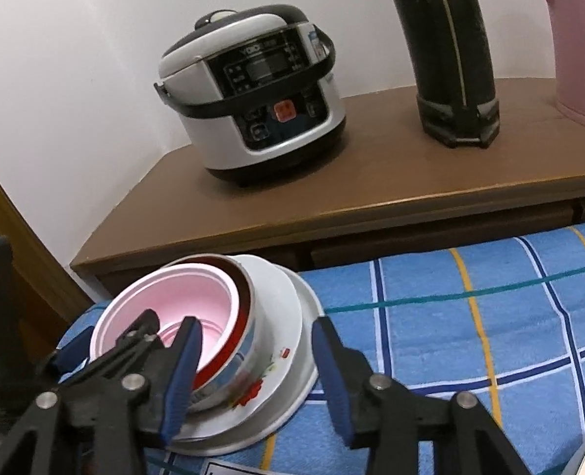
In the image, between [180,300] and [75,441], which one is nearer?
[75,441]

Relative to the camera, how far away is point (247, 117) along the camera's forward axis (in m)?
0.30

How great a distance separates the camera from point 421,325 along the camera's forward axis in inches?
8.37

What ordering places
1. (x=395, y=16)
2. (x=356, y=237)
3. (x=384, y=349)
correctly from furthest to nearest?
1. (x=395, y=16)
2. (x=356, y=237)
3. (x=384, y=349)

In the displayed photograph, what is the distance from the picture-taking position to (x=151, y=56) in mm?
535

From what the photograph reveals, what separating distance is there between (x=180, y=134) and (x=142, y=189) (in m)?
0.20

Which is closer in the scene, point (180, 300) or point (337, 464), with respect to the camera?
point (337, 464)

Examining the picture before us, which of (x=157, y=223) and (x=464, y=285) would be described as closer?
(x=464, y=285)

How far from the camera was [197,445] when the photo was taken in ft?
0.56

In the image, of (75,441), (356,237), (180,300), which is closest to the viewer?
(75,441)

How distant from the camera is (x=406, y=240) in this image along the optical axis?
0.29 m

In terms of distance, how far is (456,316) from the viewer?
0.21m

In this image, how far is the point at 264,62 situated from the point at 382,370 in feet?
0.98

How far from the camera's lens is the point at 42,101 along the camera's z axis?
34.5cm

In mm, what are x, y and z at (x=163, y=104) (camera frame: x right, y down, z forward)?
(-295, -319, 615)

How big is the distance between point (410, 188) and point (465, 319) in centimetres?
13.4

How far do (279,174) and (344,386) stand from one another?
1.079 ft

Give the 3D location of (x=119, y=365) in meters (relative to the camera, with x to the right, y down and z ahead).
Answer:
(-0.086, 0.065, 0.123)

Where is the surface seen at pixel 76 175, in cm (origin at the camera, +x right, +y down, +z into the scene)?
(-37.7, -11.5, 42.4)

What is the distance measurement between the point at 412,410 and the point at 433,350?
0.15 meters

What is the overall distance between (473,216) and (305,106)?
0.21 m

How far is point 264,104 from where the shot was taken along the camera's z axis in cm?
29.1

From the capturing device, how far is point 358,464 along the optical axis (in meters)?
0.15
